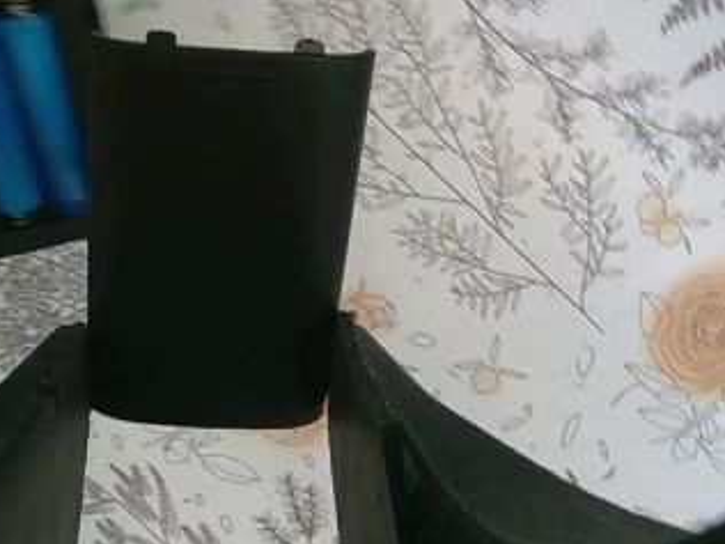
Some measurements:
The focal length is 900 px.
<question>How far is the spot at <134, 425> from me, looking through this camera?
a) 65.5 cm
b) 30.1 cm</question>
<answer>b) 30.1 cm</answer>
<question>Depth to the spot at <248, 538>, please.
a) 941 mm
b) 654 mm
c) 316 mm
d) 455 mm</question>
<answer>c) 316 mm</answer>
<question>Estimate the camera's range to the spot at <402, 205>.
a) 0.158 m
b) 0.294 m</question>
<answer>b) 0.294 m</answer>
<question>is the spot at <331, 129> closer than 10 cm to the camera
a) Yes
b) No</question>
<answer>b) No</answer>
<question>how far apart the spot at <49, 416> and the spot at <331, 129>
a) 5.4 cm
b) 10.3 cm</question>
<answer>a) 5.4 cm</answer>
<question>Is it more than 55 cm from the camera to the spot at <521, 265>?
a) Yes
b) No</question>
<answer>b) No</answer>
